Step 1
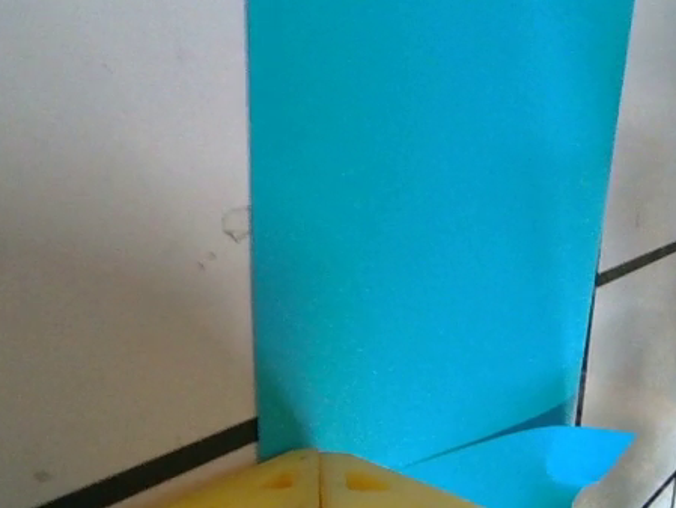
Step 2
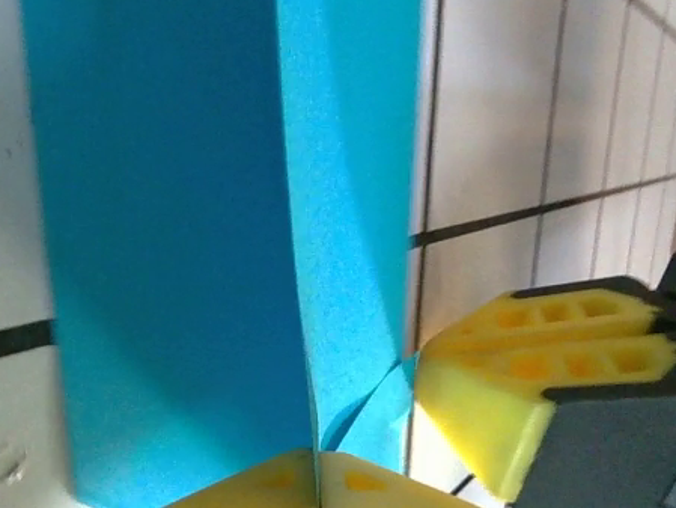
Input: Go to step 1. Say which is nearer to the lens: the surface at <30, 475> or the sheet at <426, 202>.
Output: The surface at <30, 475>.
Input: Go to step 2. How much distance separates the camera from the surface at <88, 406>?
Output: About 0.089 meters.
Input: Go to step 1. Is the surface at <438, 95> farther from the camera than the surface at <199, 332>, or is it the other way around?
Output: The surface at <438, 95>.
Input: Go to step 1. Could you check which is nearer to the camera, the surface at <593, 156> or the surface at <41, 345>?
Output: The surface at <41, 345>.
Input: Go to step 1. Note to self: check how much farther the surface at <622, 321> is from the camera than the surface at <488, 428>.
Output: About 0.045 meters.
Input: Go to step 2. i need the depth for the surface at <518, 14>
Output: About 0.201 meters.
